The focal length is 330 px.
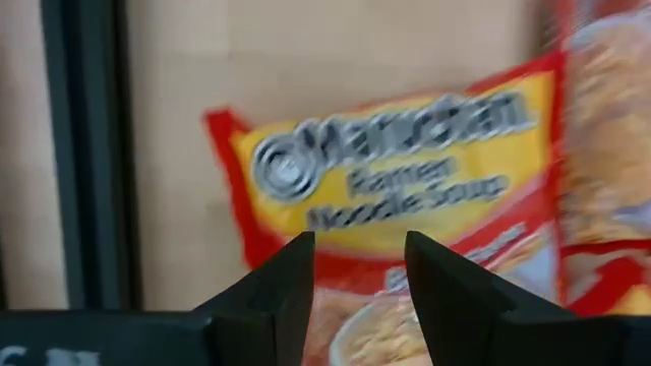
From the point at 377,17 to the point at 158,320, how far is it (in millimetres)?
150

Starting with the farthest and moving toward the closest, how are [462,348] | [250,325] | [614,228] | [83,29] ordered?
[614,228], [83,29], [462,348], [250,325]

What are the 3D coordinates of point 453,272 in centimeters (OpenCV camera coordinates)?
(2.8, 2.0, 7.5)

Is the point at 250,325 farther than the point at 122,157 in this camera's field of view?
No

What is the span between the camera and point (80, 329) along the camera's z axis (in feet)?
0.116

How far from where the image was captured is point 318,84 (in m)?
0.148

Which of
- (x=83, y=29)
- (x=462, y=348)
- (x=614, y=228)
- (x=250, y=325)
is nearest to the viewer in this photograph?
(x=250, y=325)

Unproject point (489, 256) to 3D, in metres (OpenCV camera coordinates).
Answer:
(0.060, 0.026, 0.122)

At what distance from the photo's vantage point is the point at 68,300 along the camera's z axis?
0.424ft

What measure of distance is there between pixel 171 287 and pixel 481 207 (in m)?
0.138

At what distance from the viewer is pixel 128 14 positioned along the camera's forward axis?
13.3 cm

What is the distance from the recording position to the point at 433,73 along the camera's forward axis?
0.155 m

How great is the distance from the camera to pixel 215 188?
148 mm

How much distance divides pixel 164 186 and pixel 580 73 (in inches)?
7.39

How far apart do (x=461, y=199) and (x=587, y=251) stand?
0.078 m

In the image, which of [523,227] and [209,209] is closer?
[523,227]

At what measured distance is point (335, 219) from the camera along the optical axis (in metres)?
0.114

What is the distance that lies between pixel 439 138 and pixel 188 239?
0.380 ft

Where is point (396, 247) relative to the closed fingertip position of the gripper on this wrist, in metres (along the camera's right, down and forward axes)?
(0.014, 0.003, 0.009)

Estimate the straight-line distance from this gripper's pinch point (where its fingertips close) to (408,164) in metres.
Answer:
0.032

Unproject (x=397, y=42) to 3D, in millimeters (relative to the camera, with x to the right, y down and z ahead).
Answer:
(31, -66, 150)

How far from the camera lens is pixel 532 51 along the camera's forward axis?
6.29 inches

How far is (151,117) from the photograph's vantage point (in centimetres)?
14.0

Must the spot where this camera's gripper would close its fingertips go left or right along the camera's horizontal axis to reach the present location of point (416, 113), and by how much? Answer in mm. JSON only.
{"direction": "right", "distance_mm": 20}

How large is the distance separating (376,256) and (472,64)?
0.105 m

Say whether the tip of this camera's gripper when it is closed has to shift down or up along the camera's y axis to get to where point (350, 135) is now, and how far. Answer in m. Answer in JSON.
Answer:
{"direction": "up", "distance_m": 0.036}
